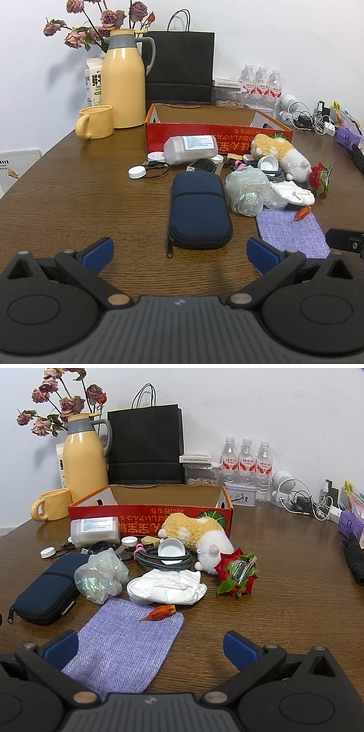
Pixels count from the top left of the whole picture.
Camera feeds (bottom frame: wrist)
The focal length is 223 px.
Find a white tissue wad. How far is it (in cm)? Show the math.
Pixel: (168, 587)
Endpoints: (126, 586), (207, 588)
Apparent size = √((207 − 126)² + (588 − 586)²) = 81 px
True size ≈ 9.9 cm
Distance = focal length × true size / apparent size = 223 × 9.9 / 81 = 27.3 cm
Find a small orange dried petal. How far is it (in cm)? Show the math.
Pixel: (160, 613)
Endpoints: (142, 620), (175, 606)
Apparent size = √((175 − 142)² + (620 − 606)²) = 36 px
True size ≈ 4.0 cm
Distance = focal length × true size / apparent size = 223 × 4.0 / 36 = 24.8 cm
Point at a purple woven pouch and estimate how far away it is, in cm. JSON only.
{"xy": [121, 645], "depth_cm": 21.7}
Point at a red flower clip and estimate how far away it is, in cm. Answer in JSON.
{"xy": [236, 573], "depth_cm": 26.4}
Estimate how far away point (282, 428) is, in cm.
55.5
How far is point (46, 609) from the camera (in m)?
0.236
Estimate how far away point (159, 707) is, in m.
0.052
